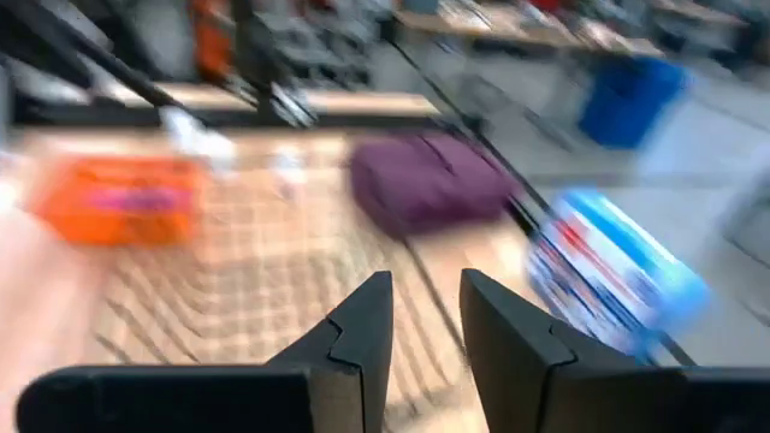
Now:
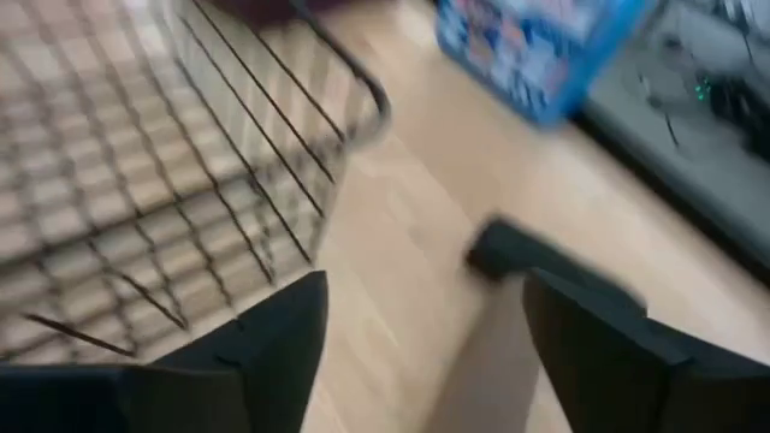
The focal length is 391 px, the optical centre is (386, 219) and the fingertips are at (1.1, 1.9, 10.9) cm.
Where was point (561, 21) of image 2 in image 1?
[629, 305]
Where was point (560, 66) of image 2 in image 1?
[628, 336]
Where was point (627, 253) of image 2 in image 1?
out of view
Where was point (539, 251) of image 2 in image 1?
out of view
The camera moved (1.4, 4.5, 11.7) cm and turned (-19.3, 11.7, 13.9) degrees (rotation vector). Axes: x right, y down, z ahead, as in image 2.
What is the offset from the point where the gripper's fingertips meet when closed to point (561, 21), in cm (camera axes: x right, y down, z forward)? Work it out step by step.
Match in image 1: (629, 305)
Lens distortion: small
Corrected for the turn = (629, 305) rotated by (19.3, -11.7, -13.9) degrees = (528, 124)
Shift in y = 124 - 21 = 103 px
Pixels from centre = 124 - 219 = -95 px
Depth = (focal length * move down - pixels from centre * move ahead) / shift = (391 * 4.5 - (-95) * 11.7) / 103 = (1759.5 - (-1111.5)) / 103 = 2871 / 103 = 27.9 cm
Right of the camera ~ 12.6 cm
Down from the camera ~ -14.3 cm
From the fingertips = (right, down, depth) - fingertips = (12.6, -14.3, 27.9) - (1.1, 1.9, 10.9) = (11.5, -16.2, 17.0) cm
Would the fingertips close on that exact spot? no
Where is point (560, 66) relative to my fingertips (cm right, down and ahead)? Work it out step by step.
Match in image 1: (628, 336)
Lens distortion: small
Corrected for the turn = (628, 336) rotated by (19.3, -11.7, -13.9) degrees = (529, 152)
Shift in y = 152 - 66 = 86 px
Pixels from centre = 152 - 219 = -67 px
Depth = (focal length * move down - pixels from centre * move ahead) / shift = (391 * 4.5 - (-67) * 11.7) / 86 = (1759.5 - (-783.9)) / 86 = 2543.4 / 86 = 29.6 cm
Right of the camera = (x - centre x) * depth / focal length = (560 - 386) * 29.6 / 391 = 13.2 cm
Down from the camera = (y - centre y) * depth / focal length = (66 - 219) * 29.6 / 391 = -11.6 cm
From the fingertips = (right, down, depth) - fingertips = (13.2, -11.6, 29.6) - (1.1, 1.9, 10.9) = (12.1, -13.5, 18.7) cm
Would the fingertips close on that exact spot? no
